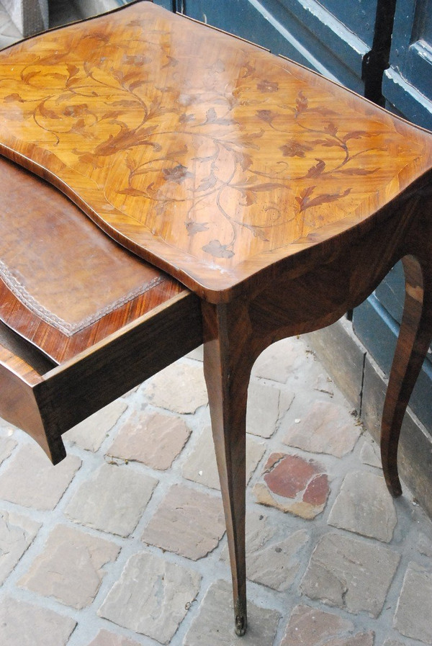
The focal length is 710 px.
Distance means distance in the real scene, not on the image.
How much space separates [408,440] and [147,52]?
1.03 metres

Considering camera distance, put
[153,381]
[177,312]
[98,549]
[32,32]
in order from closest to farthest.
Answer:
[177,312] → [98,549] → [153,381] → [32,32]

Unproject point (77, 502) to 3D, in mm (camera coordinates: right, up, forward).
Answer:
(-330, -427, 1690)

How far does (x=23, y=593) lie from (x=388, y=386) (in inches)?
35.1

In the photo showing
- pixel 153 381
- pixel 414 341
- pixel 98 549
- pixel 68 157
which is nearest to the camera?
pixel 68 157

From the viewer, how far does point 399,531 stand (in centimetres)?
159

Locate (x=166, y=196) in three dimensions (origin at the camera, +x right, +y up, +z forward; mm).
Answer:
(-73, 187, 1057)

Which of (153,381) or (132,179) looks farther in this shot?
(153,381)

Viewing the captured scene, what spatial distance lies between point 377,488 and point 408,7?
1.04m

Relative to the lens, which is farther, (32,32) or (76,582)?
(32,32)

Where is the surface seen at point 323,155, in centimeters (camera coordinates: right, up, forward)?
(17, 26, 111)

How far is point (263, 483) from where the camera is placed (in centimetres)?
171

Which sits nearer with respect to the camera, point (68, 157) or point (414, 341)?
point (68, 157)

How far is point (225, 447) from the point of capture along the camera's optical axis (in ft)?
3.62

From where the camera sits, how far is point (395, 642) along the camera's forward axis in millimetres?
1399

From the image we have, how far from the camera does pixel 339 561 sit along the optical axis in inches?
60.7

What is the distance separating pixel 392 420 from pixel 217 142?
0.72m

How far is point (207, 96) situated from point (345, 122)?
263 millimetres

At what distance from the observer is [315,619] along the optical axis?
4.74ft

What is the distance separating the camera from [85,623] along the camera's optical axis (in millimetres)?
1462

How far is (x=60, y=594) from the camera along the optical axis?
1.51 meters

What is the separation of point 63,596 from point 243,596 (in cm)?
40

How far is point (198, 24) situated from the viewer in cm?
151
